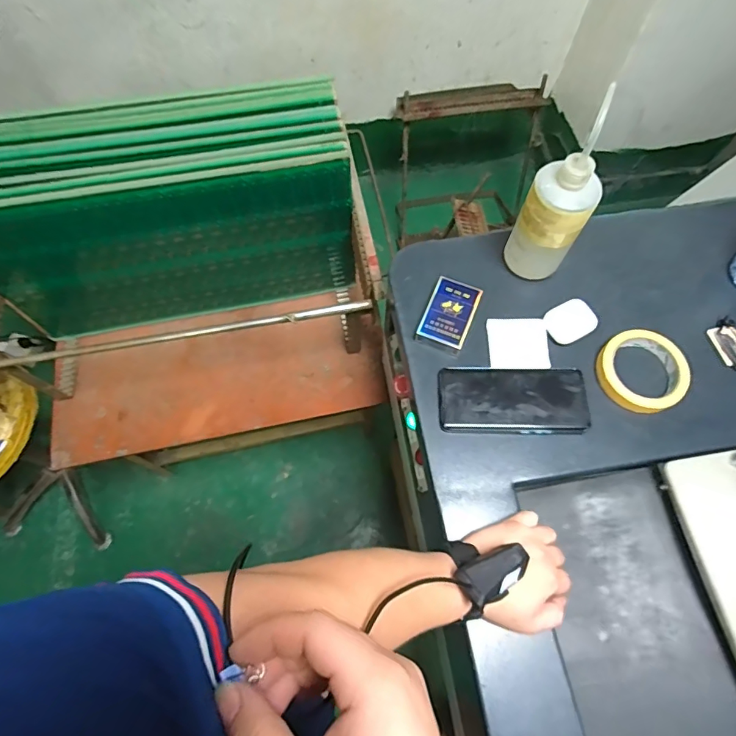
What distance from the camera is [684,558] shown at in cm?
49.5

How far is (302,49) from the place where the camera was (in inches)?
52.10

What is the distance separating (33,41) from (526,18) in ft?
4.251

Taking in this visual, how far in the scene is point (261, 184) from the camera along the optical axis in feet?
2.299

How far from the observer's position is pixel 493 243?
633mm

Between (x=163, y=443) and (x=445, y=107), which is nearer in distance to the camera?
(x=163, y=443)

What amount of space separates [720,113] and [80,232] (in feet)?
5.792

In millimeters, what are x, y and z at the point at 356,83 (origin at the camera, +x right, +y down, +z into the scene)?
(-34, -847, 1400)

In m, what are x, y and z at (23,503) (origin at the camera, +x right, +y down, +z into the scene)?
(-0.945, 0.372, 1.290)

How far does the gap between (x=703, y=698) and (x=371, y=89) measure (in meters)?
1.546

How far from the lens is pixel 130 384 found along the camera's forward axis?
91.9 cm

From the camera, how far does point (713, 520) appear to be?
19.46 inches

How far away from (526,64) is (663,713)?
5.370 feet

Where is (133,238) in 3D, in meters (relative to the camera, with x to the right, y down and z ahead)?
(-0.377, -0.208, 0.756)

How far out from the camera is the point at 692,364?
1.888ft

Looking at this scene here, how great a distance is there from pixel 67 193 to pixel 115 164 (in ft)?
0.267

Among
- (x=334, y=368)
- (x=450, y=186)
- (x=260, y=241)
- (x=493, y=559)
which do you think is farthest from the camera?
(x=450, y=186)

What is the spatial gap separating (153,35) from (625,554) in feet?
5.017

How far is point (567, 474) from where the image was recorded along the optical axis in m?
0.531

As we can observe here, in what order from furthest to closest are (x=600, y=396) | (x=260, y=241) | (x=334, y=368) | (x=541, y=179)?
1. (x=334, y=368)
2. (x=260, y=241)
3. (x=600, y=396)
4. (x=541, y=179)

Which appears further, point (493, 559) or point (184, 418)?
point (184, 418)

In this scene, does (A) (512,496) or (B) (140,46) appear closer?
(A) (512,496)

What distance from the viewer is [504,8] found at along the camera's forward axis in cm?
130.9
